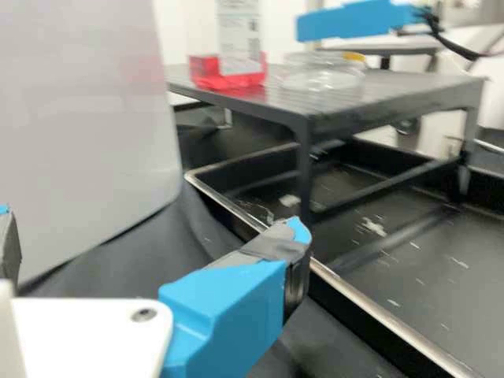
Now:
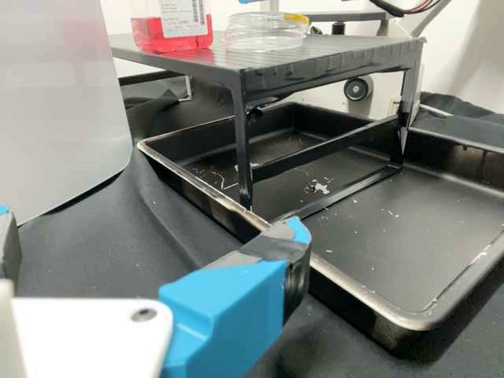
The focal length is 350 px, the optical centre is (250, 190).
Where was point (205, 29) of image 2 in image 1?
[260, 67]
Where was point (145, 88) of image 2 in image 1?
[187, 116]
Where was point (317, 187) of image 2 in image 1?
[370, 227]
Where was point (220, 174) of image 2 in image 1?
[266, 207]
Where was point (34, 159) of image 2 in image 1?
[91, 191]
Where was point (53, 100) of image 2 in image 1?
[113, 134]
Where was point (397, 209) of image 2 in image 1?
[460, 255]
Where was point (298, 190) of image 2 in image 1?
[350, 230]
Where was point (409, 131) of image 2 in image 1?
[470, 171]
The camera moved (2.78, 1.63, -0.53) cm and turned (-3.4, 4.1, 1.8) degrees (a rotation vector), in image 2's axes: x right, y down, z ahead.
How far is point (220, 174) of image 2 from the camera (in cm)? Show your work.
Match in image 1: (266, 207)
Lens distortion: small
With the camera's turn undone = (266, 207) rotated by (3.4, -4.1, -1.8) degrees = (241, 186)
Parallax in x = 241 - 220 = 21 px
Pixels from centre = 241 - 250 = -9 px
Depth = (focal length * move right - pixels from centre * move ahead) / parallax = (350 * 2.78 - (-9) * (-0.53)) / 21 = (973 - 4.77) / 21 = 968.23 / 21 = 46.1 cm
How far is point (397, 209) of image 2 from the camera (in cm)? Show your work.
Match in image 1: (460, 255)
Lens distortion: small
With the camera's turn undone = (460, 255) rotated by (3.4, -4.1, -1.8) degrees = (427, 226)
Parallax in x = 427 - 397 = 30 px
Pixels from centre = 427 - 250 = 177 px
Depth = (focal length * move right - pixels from centre * move ahead) / parallax = (350 * 2.78 - 177 * (-0.53)) / 30 = (973 - (-93.81)) / 30 = 1066.81 / 30 = 35.6 cm
